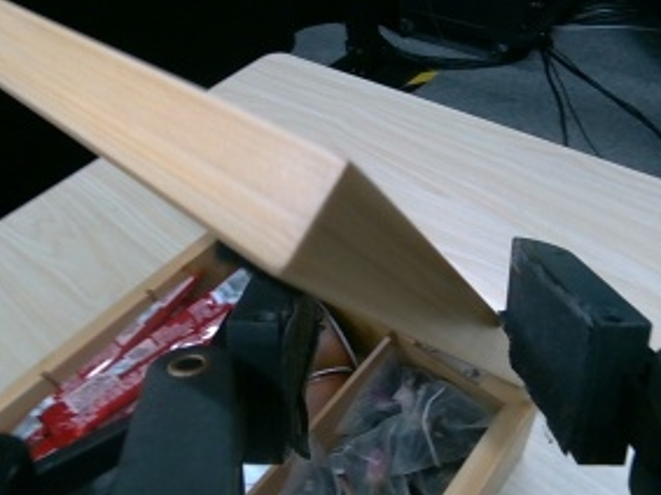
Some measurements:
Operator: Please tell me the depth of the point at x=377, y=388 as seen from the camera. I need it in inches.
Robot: I'd say 10.7in.
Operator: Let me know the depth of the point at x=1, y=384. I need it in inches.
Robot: Approximately 15.3in.
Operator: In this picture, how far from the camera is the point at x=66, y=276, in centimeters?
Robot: About 45.1cm from the camera.
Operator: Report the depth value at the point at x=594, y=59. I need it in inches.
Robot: 64.3in from the camera.
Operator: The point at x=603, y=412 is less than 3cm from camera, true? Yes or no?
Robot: no
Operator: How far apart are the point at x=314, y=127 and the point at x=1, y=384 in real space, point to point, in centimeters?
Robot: It comes to 35.2cm.
